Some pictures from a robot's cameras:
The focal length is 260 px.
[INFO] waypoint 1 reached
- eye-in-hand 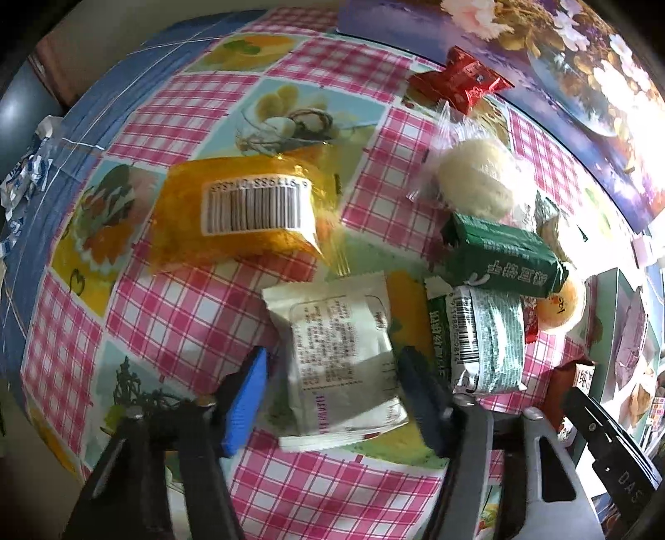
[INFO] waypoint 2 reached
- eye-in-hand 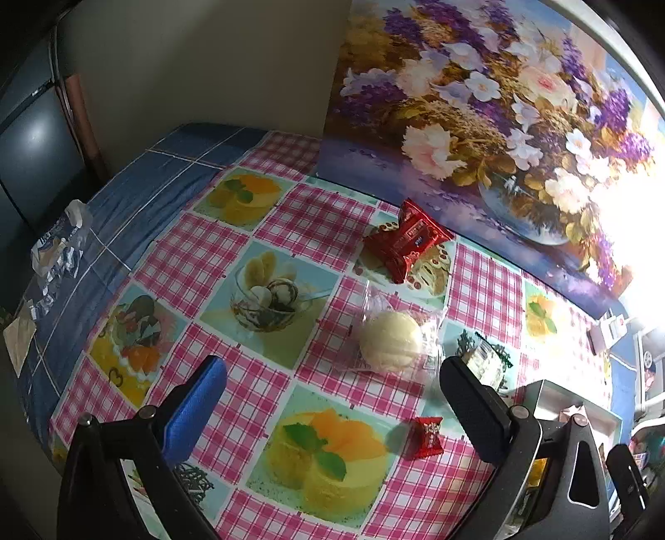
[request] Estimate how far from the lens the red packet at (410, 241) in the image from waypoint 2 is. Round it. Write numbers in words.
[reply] Twenty-six centimetres.
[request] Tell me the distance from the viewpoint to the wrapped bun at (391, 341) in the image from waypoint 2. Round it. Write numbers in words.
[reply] Twenty-one centimetres.
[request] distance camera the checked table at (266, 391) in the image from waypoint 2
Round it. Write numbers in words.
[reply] Twenty-two centimetres.
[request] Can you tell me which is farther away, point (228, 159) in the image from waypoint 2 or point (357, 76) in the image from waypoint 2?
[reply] Point (228, 159) in the image from waypoint 2.
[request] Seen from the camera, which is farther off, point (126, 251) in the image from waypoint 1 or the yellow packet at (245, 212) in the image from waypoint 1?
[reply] Point (126, 251) in the image from waypoint 1.
